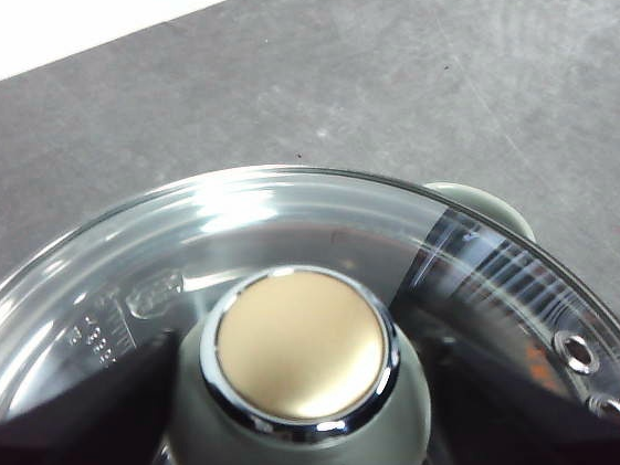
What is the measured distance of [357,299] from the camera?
13.2 cm

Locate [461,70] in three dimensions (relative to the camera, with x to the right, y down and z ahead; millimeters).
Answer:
(162, -175, 547)

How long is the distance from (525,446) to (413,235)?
14.1 cm

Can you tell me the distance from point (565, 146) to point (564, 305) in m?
0.323

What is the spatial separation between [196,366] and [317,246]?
0.100 metres

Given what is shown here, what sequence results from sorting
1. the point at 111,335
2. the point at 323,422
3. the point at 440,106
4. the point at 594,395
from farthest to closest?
the point at 440,106, the point at 111,335, the point at 594,395, the point at 323,422

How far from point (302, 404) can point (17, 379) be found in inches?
4.04

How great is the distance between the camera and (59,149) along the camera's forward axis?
1.459ft

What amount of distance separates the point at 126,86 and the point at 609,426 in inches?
20.50

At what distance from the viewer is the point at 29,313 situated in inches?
7.16

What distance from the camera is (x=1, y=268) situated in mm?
362

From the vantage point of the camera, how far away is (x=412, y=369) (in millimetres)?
128

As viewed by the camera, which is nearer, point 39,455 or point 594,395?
point 39,455

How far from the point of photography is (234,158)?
442 millimetres

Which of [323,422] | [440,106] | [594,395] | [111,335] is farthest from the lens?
[440,106]

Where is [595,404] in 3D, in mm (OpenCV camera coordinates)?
(96, 58, 170)

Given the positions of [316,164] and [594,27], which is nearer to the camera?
[316,164]

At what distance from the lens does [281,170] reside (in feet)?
0.751

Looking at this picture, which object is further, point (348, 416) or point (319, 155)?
point (319, 155)

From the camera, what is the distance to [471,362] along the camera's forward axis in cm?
10.6

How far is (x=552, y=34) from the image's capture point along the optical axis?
1.974 ft

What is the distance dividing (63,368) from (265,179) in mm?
112

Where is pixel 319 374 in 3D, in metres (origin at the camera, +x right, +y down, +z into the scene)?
(0.002, 0.034, 0.118)
